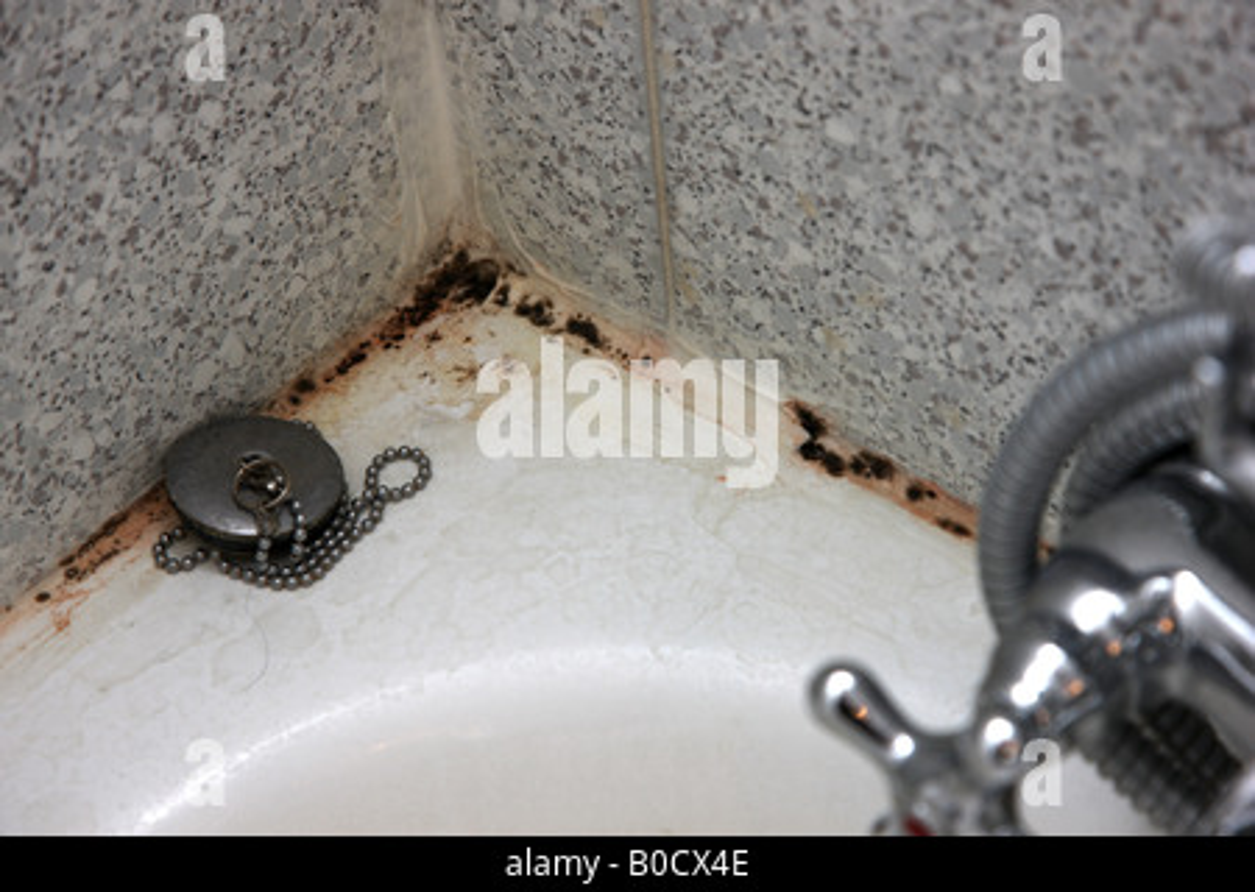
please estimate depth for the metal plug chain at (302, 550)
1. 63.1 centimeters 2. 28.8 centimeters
1. 63.1 centimeters
